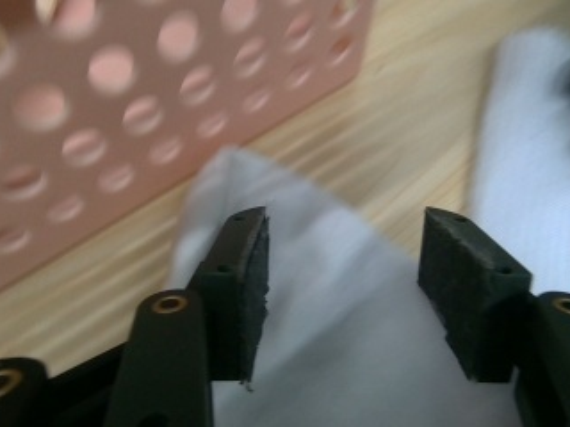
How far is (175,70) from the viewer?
88 millimetres

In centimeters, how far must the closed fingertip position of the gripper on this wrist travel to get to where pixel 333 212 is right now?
1.2

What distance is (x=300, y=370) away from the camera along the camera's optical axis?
0.104 metres

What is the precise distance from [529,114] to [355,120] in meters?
0.059

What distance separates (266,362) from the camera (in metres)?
0.098

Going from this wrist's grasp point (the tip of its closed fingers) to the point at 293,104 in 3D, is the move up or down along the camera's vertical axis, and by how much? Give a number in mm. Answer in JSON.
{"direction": "up", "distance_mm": 44}

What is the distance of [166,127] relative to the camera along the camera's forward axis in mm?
102

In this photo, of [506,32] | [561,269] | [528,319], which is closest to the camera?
[528,319]

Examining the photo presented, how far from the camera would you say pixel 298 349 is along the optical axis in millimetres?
104

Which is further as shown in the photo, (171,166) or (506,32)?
(506,32)

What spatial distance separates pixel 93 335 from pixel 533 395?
0.111m

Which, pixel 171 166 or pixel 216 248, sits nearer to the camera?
pixel 216 248

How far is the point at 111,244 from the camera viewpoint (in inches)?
4.91

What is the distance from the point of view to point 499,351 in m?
0.069

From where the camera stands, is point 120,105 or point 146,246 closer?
point 120,105

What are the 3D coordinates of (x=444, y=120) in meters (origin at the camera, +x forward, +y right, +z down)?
(0.132, 0.056, -0.033)

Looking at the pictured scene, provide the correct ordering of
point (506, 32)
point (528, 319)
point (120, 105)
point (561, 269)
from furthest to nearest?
point (506, 32)
point (561, 269)
point (120, 105)
point (528, 319)

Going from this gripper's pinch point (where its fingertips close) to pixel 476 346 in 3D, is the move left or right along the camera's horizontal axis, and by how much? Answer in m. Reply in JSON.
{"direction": "right", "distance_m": 0.018}

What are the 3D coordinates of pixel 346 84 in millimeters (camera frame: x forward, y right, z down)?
(140, 23, -47)

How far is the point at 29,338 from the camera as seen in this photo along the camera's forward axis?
0.383 feet

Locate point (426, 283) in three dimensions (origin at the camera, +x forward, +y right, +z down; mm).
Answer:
(92, 35, 17)

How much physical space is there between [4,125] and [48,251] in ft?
0.169

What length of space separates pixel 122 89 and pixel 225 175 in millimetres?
36

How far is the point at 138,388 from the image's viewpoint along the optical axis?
1.96 inches

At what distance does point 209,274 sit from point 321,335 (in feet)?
0.173

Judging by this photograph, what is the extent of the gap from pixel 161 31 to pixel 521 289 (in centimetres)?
8.3

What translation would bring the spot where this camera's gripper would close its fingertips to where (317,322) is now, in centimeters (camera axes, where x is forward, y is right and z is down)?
(-0.2, -0.8, 2.4)
